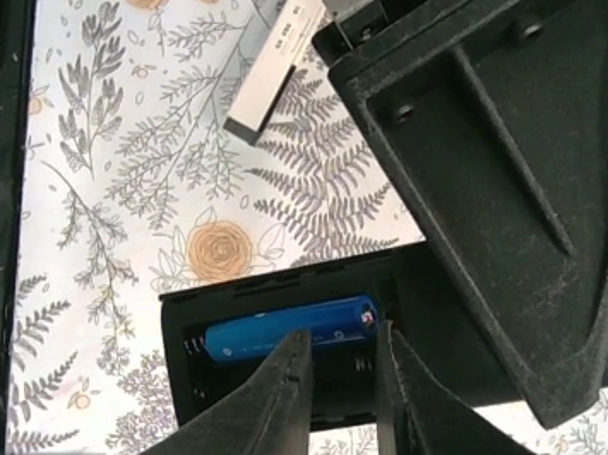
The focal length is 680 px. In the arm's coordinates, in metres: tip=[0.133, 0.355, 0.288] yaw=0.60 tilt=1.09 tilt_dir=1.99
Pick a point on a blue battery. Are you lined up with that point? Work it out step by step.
Blue battery: pixel (346, 320)
Going straight down, the gripper lands at: (337, 342)
Error right in the image ≈ 0.002 m
Error up in the image ≈ 0.005 m
Image right, in the arm's axes = (cos(yaw), sin(yaw)) = (cos(0.60), sin(0.60)) = (0.825, 0.565)
Image up, in the arm's axes = (-sin(yaw), cos(yaw)) = (-0.565, 0.825)
Move = error right × image right + error up × image up = 0.002 × (0.825, 0.565) + 0.005 × (-0.565, 0.825) = (-0.001, 0.005) m
Goal = tip + move = (0.133, 0.355) + (-0.001, 0.005) = (0.132, 0.360) m
Length of the move = √((-0.001)² + 0.005²) = 0.005 m
Lined up (within 0.02 m)? 0.005 < 0.02, so yes
